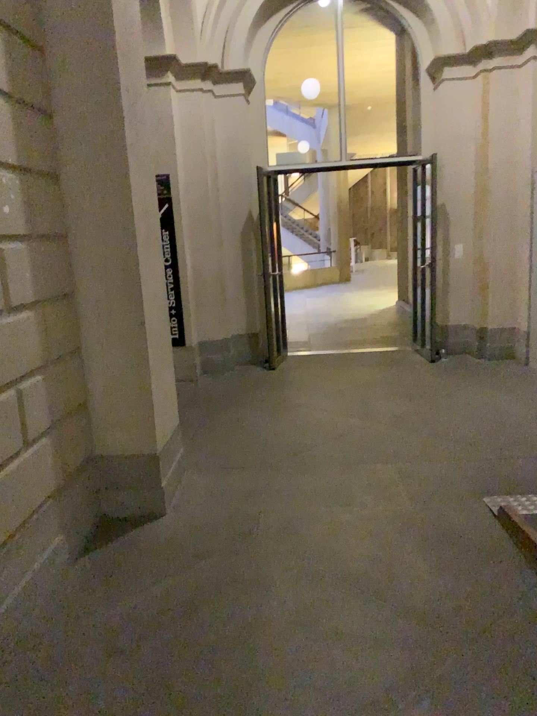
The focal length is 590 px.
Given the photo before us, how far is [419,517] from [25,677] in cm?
187

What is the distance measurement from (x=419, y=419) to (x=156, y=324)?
2.24 m

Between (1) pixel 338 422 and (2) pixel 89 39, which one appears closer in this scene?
(2) pixel 89 39

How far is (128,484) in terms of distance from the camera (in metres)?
3.20

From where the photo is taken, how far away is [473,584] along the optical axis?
239 centimetres

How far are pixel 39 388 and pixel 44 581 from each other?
83 centimetres

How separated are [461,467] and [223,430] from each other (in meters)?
1.79

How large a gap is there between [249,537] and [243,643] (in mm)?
775

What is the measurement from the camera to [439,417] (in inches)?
176

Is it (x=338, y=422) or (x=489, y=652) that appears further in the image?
(x=338, y=422)

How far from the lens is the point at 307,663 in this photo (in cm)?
202

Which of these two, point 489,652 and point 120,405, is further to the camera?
point 120,405

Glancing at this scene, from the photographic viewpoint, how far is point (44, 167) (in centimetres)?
261

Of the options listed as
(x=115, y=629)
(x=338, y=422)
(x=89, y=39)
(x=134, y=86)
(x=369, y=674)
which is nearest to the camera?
(x=369, y=674)

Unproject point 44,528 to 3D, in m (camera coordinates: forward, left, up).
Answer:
(2.54, 0.95, -0.76)

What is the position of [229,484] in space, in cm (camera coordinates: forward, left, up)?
(356, 23, -80)

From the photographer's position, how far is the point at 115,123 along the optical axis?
285cm

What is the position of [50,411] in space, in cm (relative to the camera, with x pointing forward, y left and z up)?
(262, 96, -27)

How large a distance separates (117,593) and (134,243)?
1.66m

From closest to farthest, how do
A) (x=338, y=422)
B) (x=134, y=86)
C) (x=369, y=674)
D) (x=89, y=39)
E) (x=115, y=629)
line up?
(x=369, y=674), (x=115, y=629), (x=89, y=39), (x=134, y=86), (x=338, y=422)

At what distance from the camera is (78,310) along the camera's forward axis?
9.77 ft

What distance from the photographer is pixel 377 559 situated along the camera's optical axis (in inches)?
103

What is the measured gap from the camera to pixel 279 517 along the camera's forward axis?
3082 millimetres
